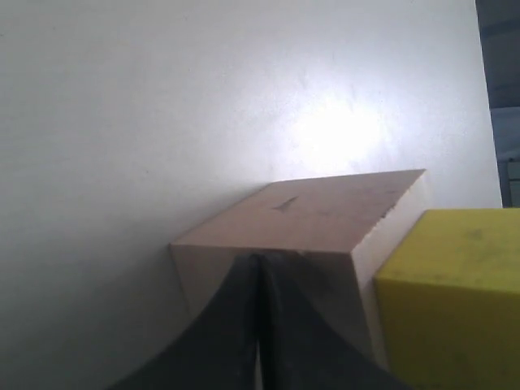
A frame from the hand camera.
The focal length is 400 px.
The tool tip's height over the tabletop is 5.6 cm.
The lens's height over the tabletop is 13.2 cm.
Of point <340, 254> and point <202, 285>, point <202, 285> is lower.
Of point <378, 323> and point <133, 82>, point <133, 82> is lower.
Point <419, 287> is 9.5 cm above the tabletop.
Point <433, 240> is 9.2 cm above the tabletop.
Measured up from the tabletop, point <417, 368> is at 9.1 cm.
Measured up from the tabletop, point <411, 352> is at 9.0 cm.
